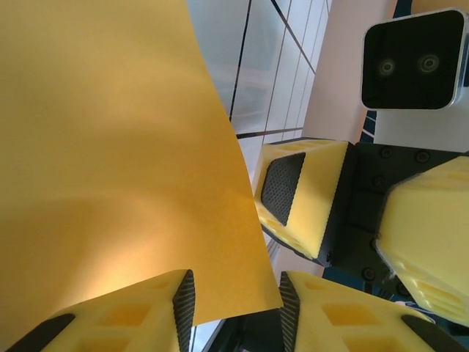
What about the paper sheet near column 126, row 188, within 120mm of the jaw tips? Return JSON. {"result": true}
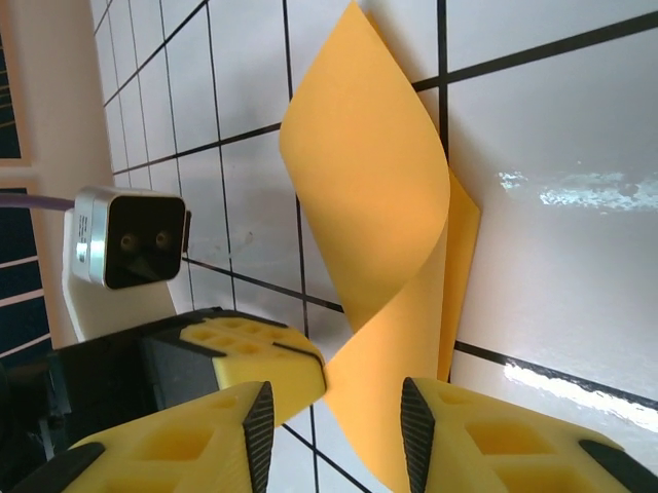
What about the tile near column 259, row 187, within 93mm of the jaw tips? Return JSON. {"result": false}
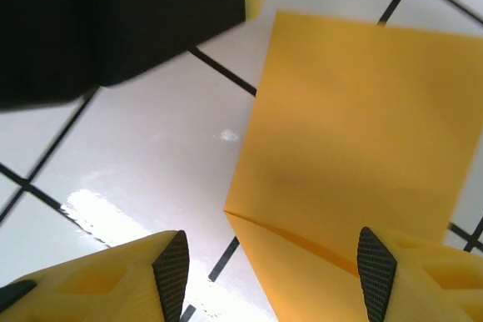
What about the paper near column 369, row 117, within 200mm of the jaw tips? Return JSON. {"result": true}
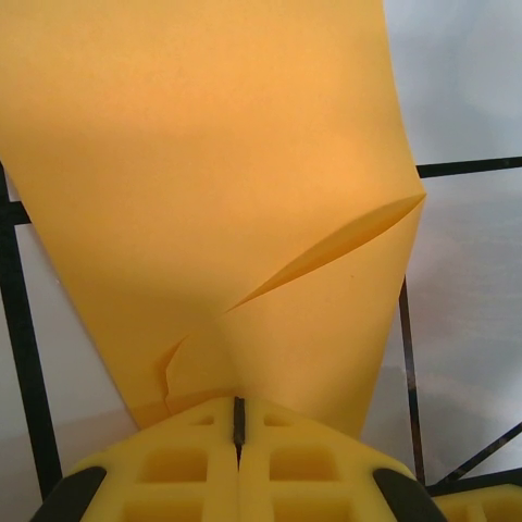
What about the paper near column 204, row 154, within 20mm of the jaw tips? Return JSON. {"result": false}
